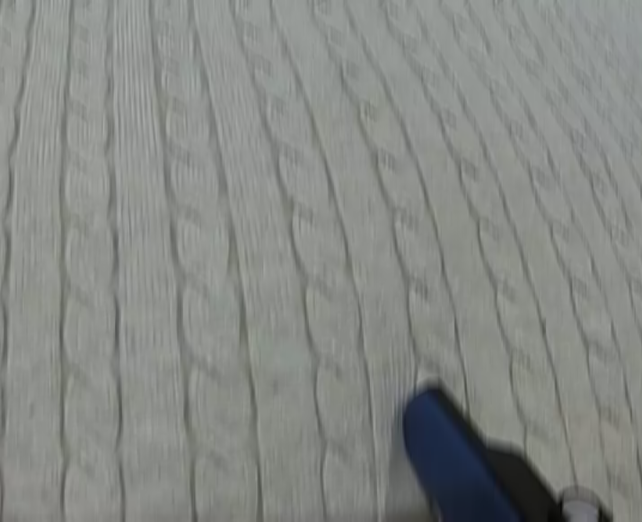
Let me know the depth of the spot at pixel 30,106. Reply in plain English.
Relative to the camera, the spot at pixel 30,106 sits at a depth of 13.3 centimeters.
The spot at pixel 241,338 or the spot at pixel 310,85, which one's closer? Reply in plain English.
In the comparison between the spot at pixel 310,85 and the spot at pixel 241,338, the closer to the camera is the spot at pixel 241,338.
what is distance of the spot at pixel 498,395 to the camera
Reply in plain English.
From the lens, the spot at pixel 498,395 is about 12.5 centimeters away.
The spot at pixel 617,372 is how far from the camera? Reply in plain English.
The spot at pixel 617,372 sits 13.6 centimeters from the camera.
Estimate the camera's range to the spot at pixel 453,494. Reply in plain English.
The z-distance from the camera to the spot at pixel 453,494 is 9.4 centimeters.
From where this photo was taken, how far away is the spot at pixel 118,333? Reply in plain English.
From the lens, the spot at pixel 118,333 is about 11.1 centimeters away.
